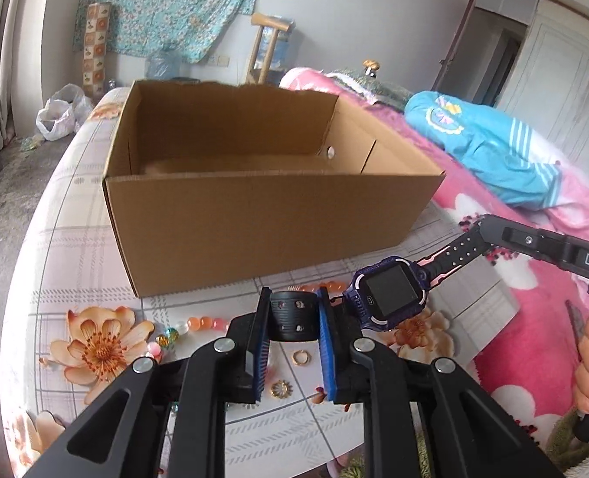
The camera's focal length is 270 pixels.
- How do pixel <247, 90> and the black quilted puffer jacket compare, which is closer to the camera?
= black quilted puffer jacket not found
- What is the true 3D distance from the purple-and-black smartwatch at <388, 293> to pixel <373, 229> in mm? Number only.
= 114
